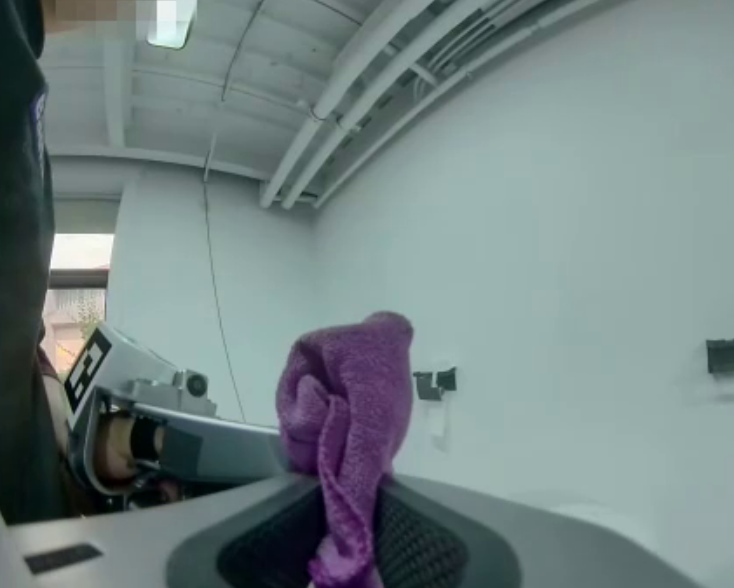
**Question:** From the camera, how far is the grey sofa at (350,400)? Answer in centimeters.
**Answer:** Not found

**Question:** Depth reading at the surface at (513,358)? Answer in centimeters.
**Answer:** 97

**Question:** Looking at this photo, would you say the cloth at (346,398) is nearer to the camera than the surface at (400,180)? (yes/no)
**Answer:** Yes

